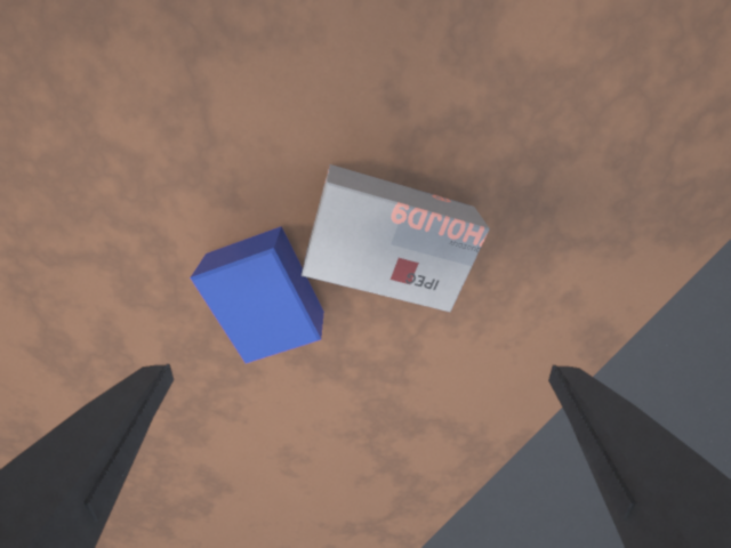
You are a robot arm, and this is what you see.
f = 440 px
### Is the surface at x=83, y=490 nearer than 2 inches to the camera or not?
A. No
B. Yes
A.

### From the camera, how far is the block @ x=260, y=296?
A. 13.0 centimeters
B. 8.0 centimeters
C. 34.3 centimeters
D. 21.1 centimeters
D.

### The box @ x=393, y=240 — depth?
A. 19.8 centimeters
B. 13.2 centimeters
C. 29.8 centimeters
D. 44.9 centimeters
A.

